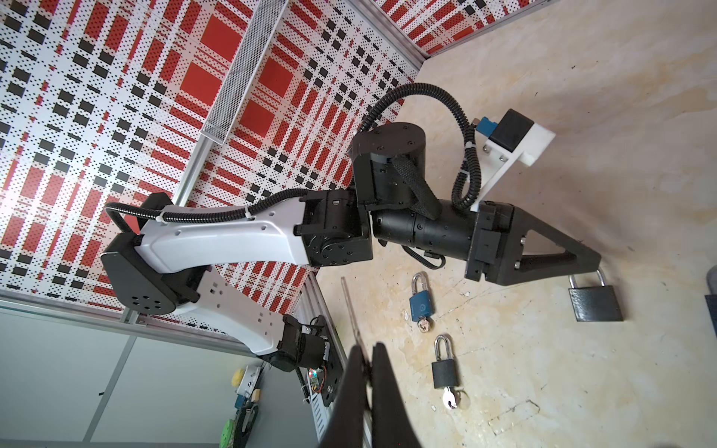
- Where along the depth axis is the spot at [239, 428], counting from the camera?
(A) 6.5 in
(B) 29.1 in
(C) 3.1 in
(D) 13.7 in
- B
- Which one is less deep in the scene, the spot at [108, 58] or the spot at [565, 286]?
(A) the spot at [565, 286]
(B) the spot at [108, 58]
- A
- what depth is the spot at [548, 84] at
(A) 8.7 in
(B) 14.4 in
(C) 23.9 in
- B
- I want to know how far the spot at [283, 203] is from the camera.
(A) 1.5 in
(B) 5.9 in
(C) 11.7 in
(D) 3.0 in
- C
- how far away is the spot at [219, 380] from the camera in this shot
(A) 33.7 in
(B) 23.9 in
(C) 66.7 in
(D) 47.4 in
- A
